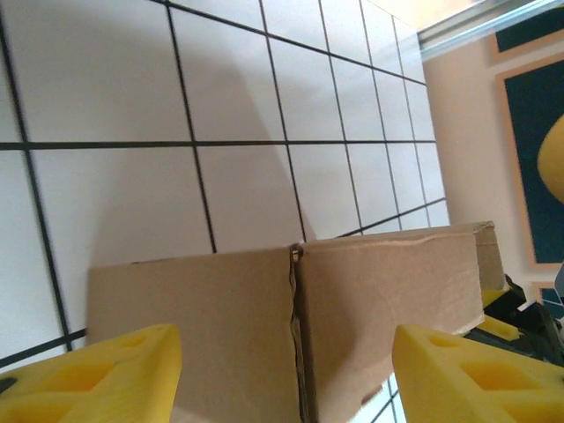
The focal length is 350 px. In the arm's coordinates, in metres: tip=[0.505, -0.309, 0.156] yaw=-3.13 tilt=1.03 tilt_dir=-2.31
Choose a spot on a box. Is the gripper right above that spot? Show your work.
Box: at (286, 328)
Going straight down, the gripper lands at: (285, 340)
Offset right in the image ≈ -0.012 m
Offset up in the image ≈ 0.005 m
Image right, in the arm's axes = (cos(yaw), sin(yaw)) = (cos(-3.13), sin(-3.13)) = (-1.000, -0.012)
Image up, in the arm's axes = (-sin(yaw), cos(yaw)) = (0.012, -1.000)
Move = offset right × image right + offset up × image up = -0.012 × (-1.000, -0.012) + 0.005 × (0.012, -1.000) = (0.012, -0.005) m
New position = tip + move = (0.505, -0.309) + (0.012, -0.005) = (0.517, -0.314) m
Length of the move = √(0.012² + (-0.005)²) = 0.013 m
Lined up (within 0.02 m)? 0.013 < 0.02, so yes
